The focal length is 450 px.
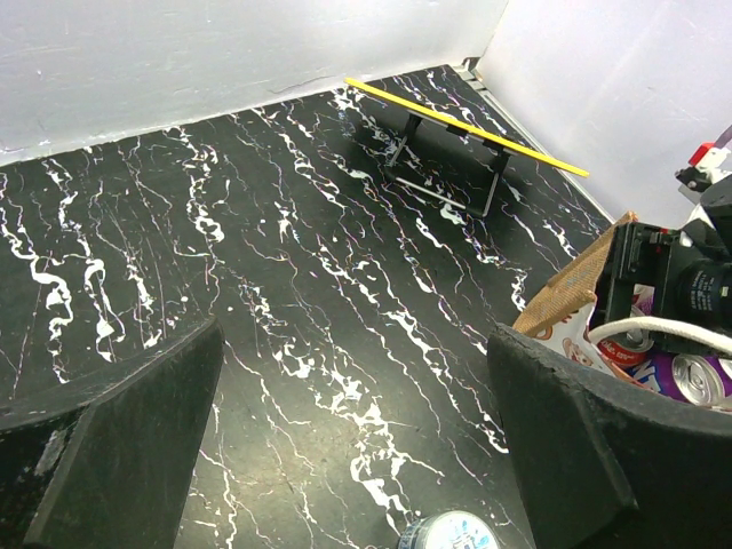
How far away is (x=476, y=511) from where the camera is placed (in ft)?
1.364

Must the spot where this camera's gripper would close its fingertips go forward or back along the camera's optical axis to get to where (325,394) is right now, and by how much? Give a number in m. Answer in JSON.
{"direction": "forward", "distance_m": 0.297}

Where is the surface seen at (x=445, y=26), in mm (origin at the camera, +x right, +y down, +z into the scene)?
(149, -426, 756)

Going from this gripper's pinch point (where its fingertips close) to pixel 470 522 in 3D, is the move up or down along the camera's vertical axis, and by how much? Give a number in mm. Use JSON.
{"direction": "down", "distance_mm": 170}

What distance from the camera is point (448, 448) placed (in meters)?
0.442

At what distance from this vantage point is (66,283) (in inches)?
17.82

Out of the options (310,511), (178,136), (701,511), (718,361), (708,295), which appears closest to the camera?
(701,511)

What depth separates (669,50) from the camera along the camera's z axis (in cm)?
58.9

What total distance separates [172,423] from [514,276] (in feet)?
1.748

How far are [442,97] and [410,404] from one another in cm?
53.7

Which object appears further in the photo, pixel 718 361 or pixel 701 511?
pixel 718 361

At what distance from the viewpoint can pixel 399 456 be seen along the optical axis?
42.8 cm

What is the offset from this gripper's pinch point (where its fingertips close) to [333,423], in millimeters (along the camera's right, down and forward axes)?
(-22, 122, 283)

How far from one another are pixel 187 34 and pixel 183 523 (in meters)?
0.524

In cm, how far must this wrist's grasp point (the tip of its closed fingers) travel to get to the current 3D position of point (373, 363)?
33.4

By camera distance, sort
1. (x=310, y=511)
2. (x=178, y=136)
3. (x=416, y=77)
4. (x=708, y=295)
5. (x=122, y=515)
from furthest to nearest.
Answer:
(x=416, y=77), (x=178, y=136), (x=310, y=511), (x=708, y=295), (x=122, y=515)

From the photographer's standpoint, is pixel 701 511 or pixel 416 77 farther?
pixel 416 77

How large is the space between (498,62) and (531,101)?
10.6cm

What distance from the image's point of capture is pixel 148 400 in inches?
3.79

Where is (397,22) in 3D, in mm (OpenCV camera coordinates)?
(62, -398, 695)

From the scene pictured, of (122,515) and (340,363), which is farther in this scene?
(340,363)

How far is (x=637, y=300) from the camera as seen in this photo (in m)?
0.441

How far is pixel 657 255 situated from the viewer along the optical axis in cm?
36.7

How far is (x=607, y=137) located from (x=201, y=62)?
23.85 inches

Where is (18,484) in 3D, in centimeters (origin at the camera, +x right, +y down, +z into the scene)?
(-4.6, 2.8, 6.0)

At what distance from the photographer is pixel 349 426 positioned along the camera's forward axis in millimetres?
435

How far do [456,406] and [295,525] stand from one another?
0.195m
